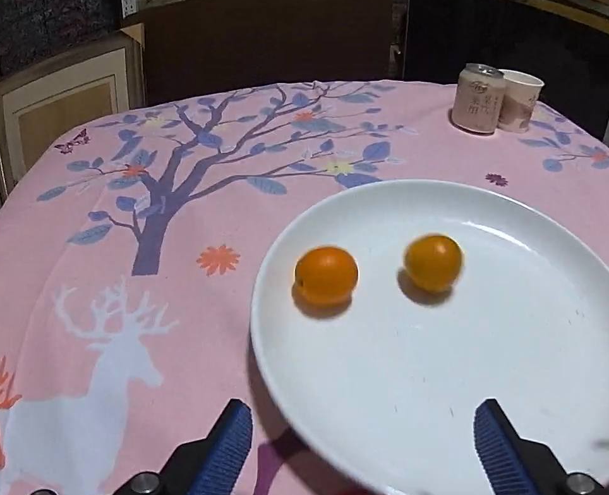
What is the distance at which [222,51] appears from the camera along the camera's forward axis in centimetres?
115.4

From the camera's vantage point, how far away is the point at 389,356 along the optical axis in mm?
211

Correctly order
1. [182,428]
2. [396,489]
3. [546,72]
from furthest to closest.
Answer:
[546,72], [182,428], [396,489]

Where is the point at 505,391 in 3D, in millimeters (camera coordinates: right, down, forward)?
(113, 80, 189)

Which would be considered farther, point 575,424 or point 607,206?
point 607,206

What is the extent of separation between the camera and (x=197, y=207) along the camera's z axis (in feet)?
1.12

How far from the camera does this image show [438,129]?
1.567 ft

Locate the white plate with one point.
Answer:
(558, 297)

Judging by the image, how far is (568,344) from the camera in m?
0.21

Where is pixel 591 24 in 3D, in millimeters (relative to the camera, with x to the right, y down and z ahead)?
(1081, -977, 1063)

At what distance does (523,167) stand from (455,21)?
976mm

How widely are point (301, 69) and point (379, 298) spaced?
1.17 m

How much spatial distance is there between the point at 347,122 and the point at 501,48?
1.07 metres

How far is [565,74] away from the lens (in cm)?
119.9

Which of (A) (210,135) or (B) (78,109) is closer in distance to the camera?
(A) (210,135)

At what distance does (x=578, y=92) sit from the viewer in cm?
124.4

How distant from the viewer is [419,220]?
0.30 metres

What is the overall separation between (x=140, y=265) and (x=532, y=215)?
1.038 feet
